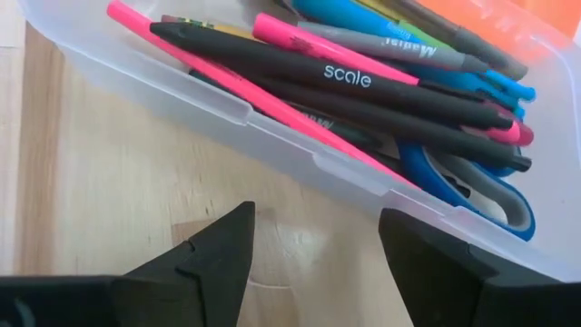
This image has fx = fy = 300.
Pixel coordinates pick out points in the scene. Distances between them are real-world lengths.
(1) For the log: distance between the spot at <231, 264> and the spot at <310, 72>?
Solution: 0.074 metres
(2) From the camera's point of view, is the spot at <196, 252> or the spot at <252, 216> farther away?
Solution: the spot at <252, 216>
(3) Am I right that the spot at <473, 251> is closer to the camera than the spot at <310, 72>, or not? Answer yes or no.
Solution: yes
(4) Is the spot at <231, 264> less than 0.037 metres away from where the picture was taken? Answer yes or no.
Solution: no
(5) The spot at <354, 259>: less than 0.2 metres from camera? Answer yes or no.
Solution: yes
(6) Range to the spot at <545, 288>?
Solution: 0.046 metres
